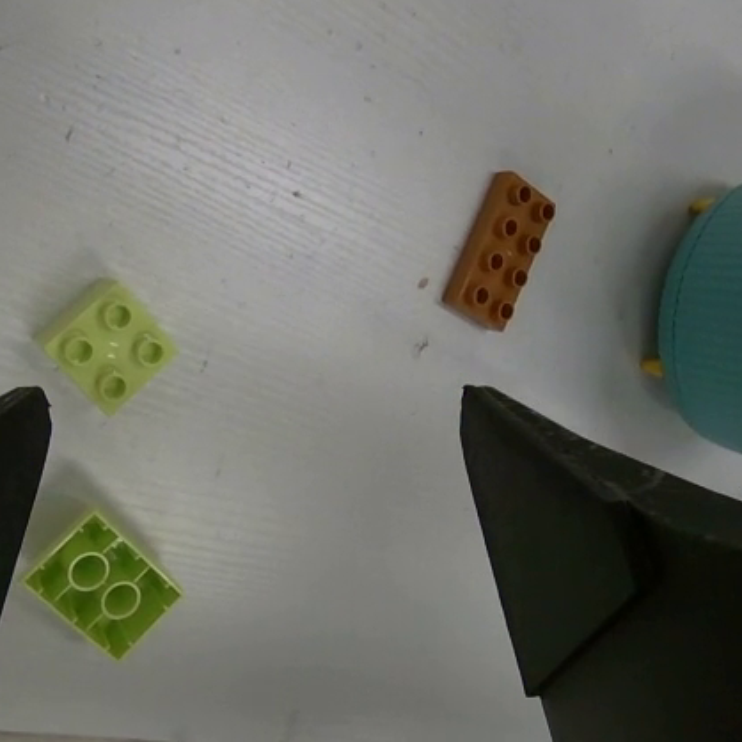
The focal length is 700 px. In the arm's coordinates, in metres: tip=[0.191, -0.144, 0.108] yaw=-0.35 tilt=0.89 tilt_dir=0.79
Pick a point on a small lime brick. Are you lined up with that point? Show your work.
Small lime brick: pixel (107, 343)
Where the gripper would land, going straight down: (142, 354)
Gap right in the picture: about -0.011 m
Gap up in the picture: about 0.003 m
Picture right, in the arm's axes = (cos(yaw), sin(yaw)) = (cos(-0.35), sin(-0.35)) = (0.939, -0.343)
Picture up, in the arm's axes = (-sin(yaw), cos(yaw)) = (0.343, 0.939)
Move = gap right * picture right + gap up * picture up = -0.011 * (0.939, -0.343) + 0.003 * (0.343, 0.939) = (-0.009, 0.007) m
Target = tip + move = (0.191, -0.144) + (-0.009, 0.007) = (0.182, -0.137) m
Length of the move = sqrt((-0.009)^2 + 0.007^2) = 0.011 m
Lined up (within 0.02 m)? 0.011 < 0.02, so yes
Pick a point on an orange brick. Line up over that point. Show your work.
Orange brick: pixel (506, 236)
Where the gripper would land, going straight down: (142, 354)
Gap right in the picture: about 0.161 m
Gap up in the picture: about 0.038 m
Picture right, in the arm's axes = (cos(yaw), sin(yaw)) = (cos(-0.35), sin(-0.35)) = (0.939, -0.343)
Picture up, in the arm's axes = (-sin(yaw), cos(yaw)) = (0.343, 0.939)
Move = gap right * picture right + gap up * picture up = 0.161 * (0.939, -0.343) + 0.038 * (0.343, 0.939) = (0.164, -0.020) m
Target = tip + move = (0.191, -0.144) + (0.164, -0.020) = (0.355, -0.164) m
Length of the move = sqrt(0.164^2 + (-0.020)^2) = 0.165 m
Lined up already (within 0.02 m)? 0.165 >= 0.02, so no
